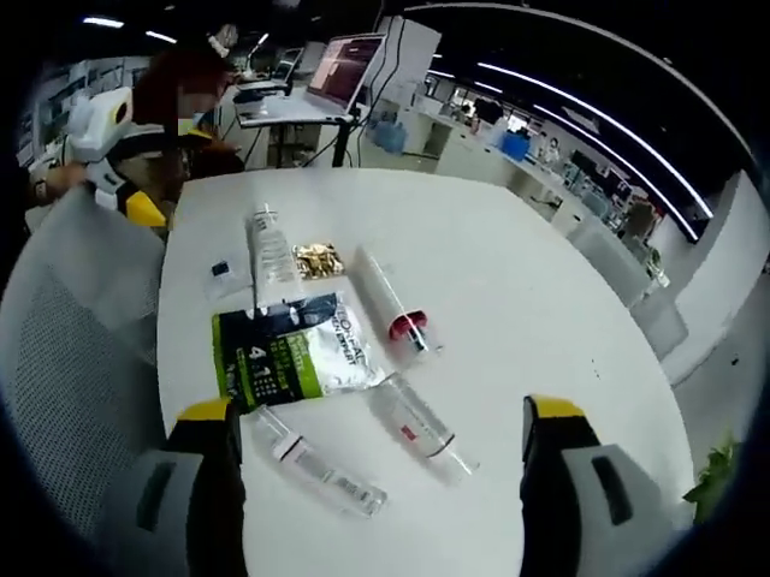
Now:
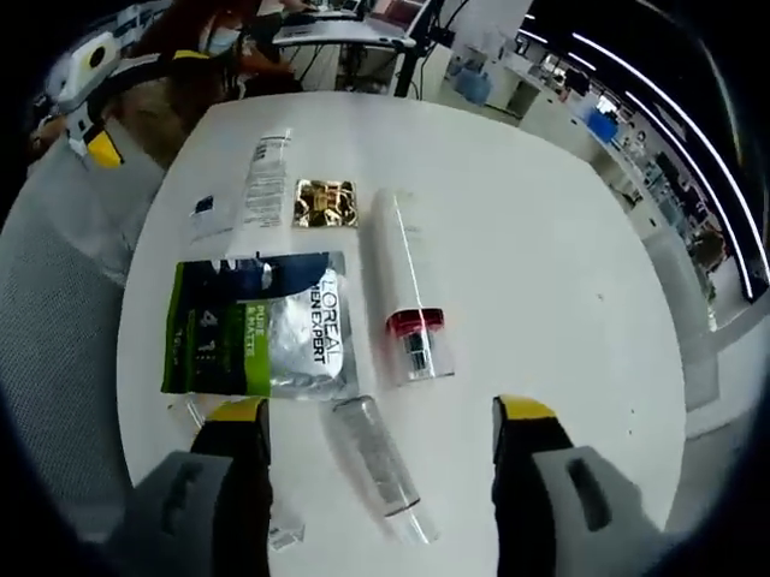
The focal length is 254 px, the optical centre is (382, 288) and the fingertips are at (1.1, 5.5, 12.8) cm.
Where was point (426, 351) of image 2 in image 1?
[420, 339]
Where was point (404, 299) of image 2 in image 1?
[398, 310]
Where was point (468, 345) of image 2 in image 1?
[449, 329]
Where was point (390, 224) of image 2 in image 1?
[374, 266]
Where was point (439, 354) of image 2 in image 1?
[429, 337]
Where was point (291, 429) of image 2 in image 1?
[346, 416]
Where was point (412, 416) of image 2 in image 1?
[425, 383]
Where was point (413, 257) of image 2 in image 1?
[392, 285]
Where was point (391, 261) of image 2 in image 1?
[380, 290]
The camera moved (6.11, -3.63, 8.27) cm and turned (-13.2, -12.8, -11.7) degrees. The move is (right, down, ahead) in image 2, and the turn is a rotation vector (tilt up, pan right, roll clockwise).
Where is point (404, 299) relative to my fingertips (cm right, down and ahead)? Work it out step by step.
Match in image 1: (398, 310)
Lens distortion: small
Corrected for the turn = (398, 310) rotated by (13.2, 12.8, 11.7) degrees = (458, 260)
Shift in x = 458 - 404 = 54 px
Pixels from centre = 458 - 382 = 76 px
Depth = (focal length * move right - pixels from centre * move ahead) / shift = (254 * 6.11 - 76 * 8.27) / 54 = (1551.94 - 628.52) / 54 = 923.42 / 54 = 17.1 cm
Right of the camera = (x - centre x) * depth / focal length = (404 - 382) * 17.1 / 254 = 1.5 cm
Down from the camera = (y - centre y) * depth / focal length = (299 - 288) * 17.1 / 254 = 0.7 cm
From the fingertips = (right, down, depth) - fingertips = (1.5, 0.7, 17.1) - (1.1, 5.5, 12.8) = (0.4, -4.8, 4.3) cm
Between the fingers? no
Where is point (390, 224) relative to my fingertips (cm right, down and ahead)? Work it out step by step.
Match in image 1: (374, 266)
Lens distortion: small
Corrected for the turn = (374, 266) rotated by (13.2, 12.8, 11.7) degrees = (444, 209)
Shift in x = 444 - 390 = 54 px
Pixels from centre = 444 - 382 = 62 px
Depth = (focal length * move right - pixels from centre * move ahead) / shift = (254 * 6.11 - 62 * 8.27) / 54 = (1551.94 - 512.74) / 54 = 1039.2 / 54 = 19.2 cm
Right of the camera = (x - centre x) * depth / focal length = (390 - 382) * 19.2 / 254 = 0.6 cm
Down from the camera = (y - centre y) * depth / focal length = (224 - 288) * 19.2 / 254 = -4.8 cm
From the fingertips = (right, down, depth) - fingertips = (0.6, -4.8, 19.2) - (1.1, 5.5, 12.8) = (-0.5, -10.3, 6.4) cm
Between the fingers? no
